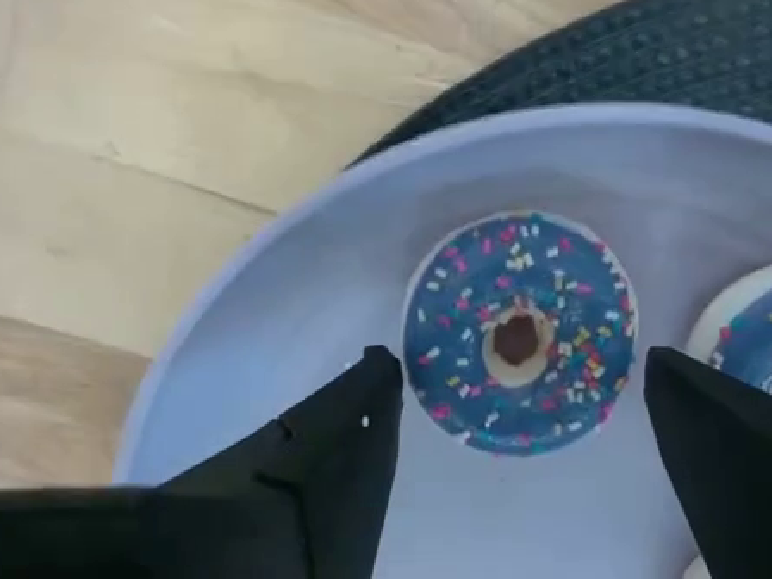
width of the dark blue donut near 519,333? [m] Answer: ~0.042 metres
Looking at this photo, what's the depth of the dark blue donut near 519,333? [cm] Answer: ~10.3 centimetres
